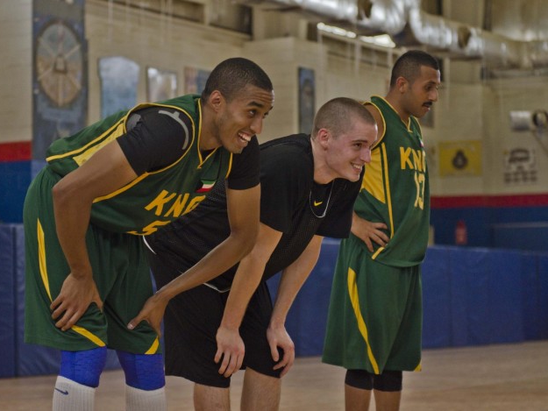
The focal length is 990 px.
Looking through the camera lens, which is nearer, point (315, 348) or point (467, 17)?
point (315, 348)

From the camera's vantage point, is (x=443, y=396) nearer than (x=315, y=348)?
Yes

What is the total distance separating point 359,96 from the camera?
17874 millimetres

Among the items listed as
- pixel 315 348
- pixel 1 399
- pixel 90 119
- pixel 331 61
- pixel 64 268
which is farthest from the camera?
pixel 331 61

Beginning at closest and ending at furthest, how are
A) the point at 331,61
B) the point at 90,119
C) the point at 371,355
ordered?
1. the point at 371,355
2. the point at 90,119
3. the point at 331,61

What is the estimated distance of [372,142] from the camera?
11.5ft

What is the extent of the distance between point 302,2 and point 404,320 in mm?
8089

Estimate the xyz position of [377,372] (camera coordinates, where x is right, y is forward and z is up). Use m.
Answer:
(0.44, 4.17, -0.71)

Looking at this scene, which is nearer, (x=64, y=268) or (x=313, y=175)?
(x=64, y=268)

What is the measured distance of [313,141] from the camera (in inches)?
139

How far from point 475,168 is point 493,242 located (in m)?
1.61

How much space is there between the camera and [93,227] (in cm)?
294

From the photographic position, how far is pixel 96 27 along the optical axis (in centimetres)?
1342

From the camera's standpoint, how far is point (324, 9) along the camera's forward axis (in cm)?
1230

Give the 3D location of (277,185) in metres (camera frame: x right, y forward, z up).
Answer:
(0.01, 3.32, 0.07)

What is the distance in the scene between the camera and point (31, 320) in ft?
9.41

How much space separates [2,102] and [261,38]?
607cm

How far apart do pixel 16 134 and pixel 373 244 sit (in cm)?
719

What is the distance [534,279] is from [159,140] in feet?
39.2

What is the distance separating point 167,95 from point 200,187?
11.6 metres

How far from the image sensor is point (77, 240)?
272 centimetres

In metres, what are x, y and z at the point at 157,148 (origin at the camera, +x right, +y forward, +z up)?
(-0.31, 2.65, 0.15)

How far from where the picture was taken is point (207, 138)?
2840 millimetres
